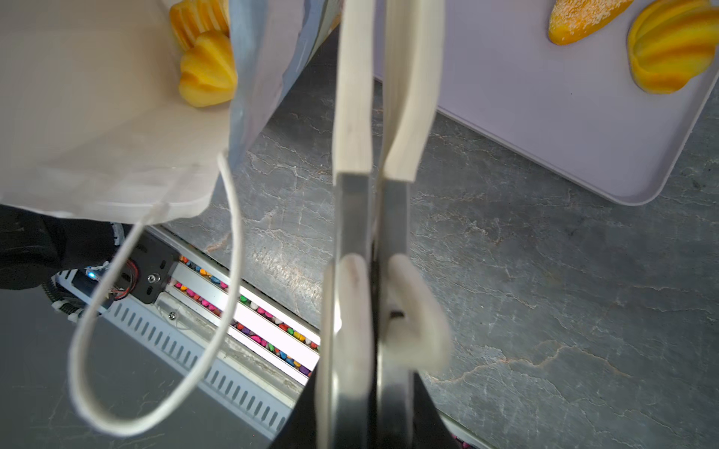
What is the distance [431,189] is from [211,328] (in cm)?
32.1

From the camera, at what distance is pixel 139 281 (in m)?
0.321

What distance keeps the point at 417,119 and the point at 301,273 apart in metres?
0.276

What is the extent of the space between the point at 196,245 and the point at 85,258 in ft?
0.365

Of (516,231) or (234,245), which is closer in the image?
(516,231)

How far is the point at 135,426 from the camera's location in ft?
1.052

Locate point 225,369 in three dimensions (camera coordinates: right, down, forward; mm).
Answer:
(-173, 180, 315)

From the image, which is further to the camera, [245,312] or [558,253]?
[245,312]

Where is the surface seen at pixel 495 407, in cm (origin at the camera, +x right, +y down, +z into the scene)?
(15.1, 20.5, 28.8)

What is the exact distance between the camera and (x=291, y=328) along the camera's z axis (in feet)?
1.036

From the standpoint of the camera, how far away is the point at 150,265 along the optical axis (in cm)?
32.0

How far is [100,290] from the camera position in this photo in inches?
12.84

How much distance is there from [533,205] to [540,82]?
5.33 inches

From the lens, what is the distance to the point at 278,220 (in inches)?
12.49

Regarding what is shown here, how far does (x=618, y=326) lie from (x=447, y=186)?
0.780 feet

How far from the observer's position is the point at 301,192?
0.316 meters

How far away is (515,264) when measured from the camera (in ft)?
0.957

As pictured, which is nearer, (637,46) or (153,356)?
(637,46)

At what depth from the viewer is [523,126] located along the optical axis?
294mm

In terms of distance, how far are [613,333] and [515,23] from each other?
35.3 centimetres

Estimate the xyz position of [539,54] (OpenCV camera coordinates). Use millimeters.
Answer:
(207, -178, 295)
